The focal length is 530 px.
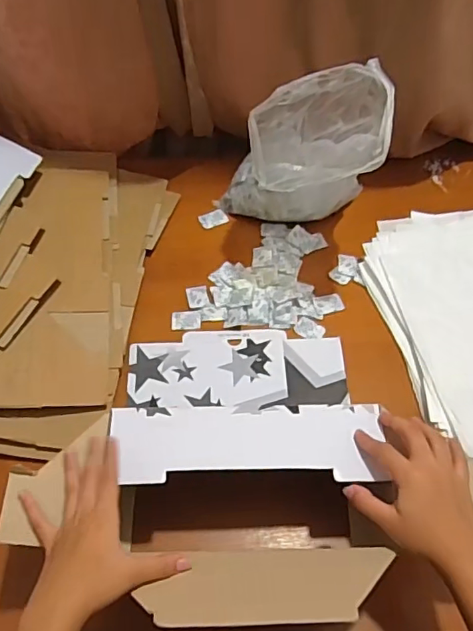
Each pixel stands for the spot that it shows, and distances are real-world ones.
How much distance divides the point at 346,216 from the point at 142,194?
0.321 m

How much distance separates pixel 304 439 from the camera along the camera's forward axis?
52.6cm

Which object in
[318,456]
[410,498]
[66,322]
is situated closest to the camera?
[410,498]

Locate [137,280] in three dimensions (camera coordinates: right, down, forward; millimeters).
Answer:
(-141, -47, 752)

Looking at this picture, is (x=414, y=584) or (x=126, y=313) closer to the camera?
(x=414, y=584)

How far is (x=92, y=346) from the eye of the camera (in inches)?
26.35

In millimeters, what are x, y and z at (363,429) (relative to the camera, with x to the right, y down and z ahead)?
(126, 115, 532)

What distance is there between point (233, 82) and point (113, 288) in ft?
1.171

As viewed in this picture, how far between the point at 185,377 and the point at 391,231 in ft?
1.205

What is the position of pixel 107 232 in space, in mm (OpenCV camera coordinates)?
(-189, -118, 780)

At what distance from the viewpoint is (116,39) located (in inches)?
29.55

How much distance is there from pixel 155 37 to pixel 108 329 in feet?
1.305

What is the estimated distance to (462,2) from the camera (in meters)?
0.696

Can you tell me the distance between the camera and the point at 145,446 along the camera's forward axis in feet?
1.664

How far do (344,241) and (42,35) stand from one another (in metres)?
0.502

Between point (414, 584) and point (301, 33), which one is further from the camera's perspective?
point (301, 33)

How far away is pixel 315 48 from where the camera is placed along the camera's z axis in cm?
78.4

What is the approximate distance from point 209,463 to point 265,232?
1.411 feet

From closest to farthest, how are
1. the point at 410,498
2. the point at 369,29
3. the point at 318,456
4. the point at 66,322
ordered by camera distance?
the point at 410,498 < the point at 318,456 < the point at 66,322 < the point at 369,29

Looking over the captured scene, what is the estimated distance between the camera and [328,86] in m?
0.659

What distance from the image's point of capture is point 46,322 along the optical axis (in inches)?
26.37

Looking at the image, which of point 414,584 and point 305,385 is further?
point 305,385

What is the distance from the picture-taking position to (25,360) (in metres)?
0.637
